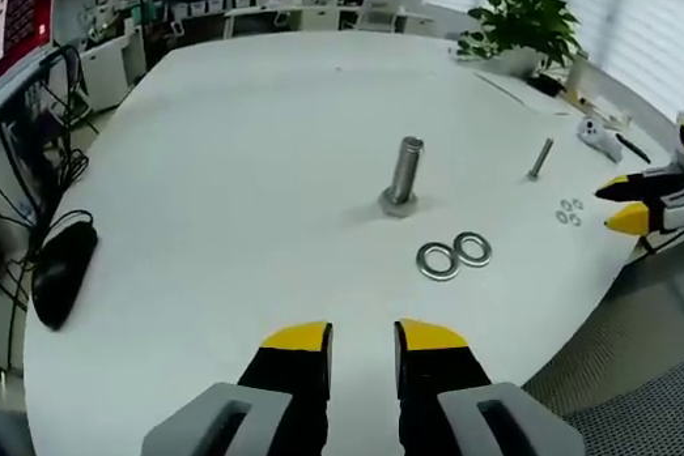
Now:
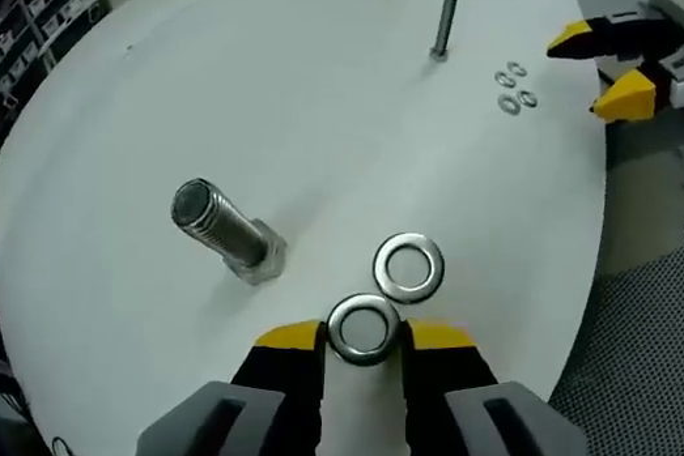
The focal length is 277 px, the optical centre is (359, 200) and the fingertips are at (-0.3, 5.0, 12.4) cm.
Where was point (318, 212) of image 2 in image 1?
[437, 206]
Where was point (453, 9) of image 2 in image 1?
[548, 149]
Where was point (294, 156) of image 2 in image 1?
[435, 179]
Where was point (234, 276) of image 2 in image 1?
[379, 203]
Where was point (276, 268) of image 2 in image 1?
[405, 213]
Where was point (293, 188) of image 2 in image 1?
[428, 191]
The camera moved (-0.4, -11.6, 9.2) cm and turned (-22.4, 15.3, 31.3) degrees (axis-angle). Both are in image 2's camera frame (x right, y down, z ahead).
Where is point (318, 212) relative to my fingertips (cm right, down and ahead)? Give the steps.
Match in image 1: (437, 206)
Lens distortion: small
With the camera's turn undone = (437, 206) rotated by (22.4, -15.3, -31.3) degrees = (328, 75)
Parallax in y = 75 - 212 = -137 px
Pixels from centre = 75 - 200 = -125 px
Depth = (focal length * move down - pixels from centre * move ahead) / parallax = (277 * (-11.6) - (-125) * 9.2) / (-137) = (-3213.2 - (-1150)) / (-137) = -2063.2 / (-137) = 15.1 cm
Right of the camera = (x - centre x) * depth / focal length = (318 - 359) * 15.1 / 277 = -2.2 cm
Down from the camera = (y - centre y) * depth / focal length = (212 - 200) * 15.1 / 277 = 0.7 cm
Offset = (right, down, depth) - fingertips = (-2.2, 0.7, 15.1) - (-0.3, 5.0, 12.4) = (-1.9, -4.3, 2.7) cm
Is that point where the fingertips would close? no
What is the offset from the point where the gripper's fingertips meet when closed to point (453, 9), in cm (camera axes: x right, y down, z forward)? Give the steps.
Match in image 1: (548, 149)
Lens distortion: large, but it mostly cancels out here
With the camera's turn undone = (548, 149) rotated by (22.4, -15.3, -31.3) degrees = (399, -46)
Parallax in y = -46 - 9 = -55 px
Pixels from centre = -46 - 200 = -246 px
Depth = (focal length * move down - pixels from centre * move ahead) / parallax = (277 * (-11.6) - (-246) * 9.2) / (-55) = (-3213.2 - (-2263.2)) / (-55) = -950 / (-55) = 17.3 cm
Right of the camera ~ 7.4 cm
Down from the camera ~ -15.2 cm
Offset = (right, down, depth) - fingertips = (7.4, -15.2, 17.3) - (-0.3, 5.0, 12.4) = (7.7, -20.2, 4.9) cm
Is that point where the fingertips would close? no
